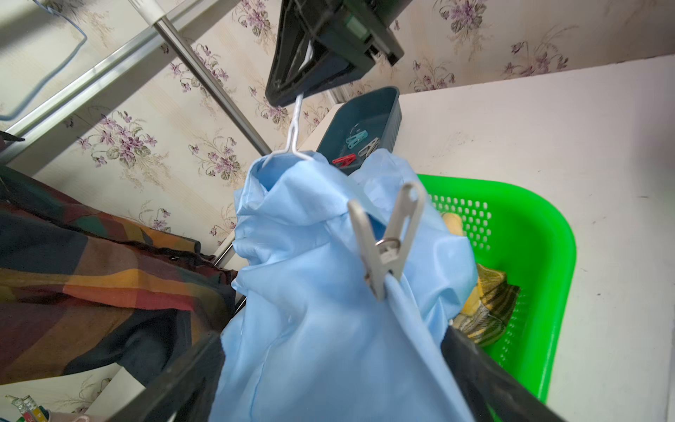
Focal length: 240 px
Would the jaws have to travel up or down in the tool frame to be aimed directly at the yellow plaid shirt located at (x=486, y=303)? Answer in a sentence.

For pointing at the yellow plaid shirt located at (x=486, y=303), the required vertical shift in the gripper's own frame is down.

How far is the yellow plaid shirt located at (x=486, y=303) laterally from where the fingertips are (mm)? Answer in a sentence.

The TCP must translate sideways to align with the yellow plaid shirt located at (x=486, y=303), by 156 mm to the right.

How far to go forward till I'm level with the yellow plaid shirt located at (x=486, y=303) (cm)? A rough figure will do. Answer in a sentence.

The fingertips would come level with the yellow plaid shirt located at (x=486, y=303) after a forward move of 11 cm.

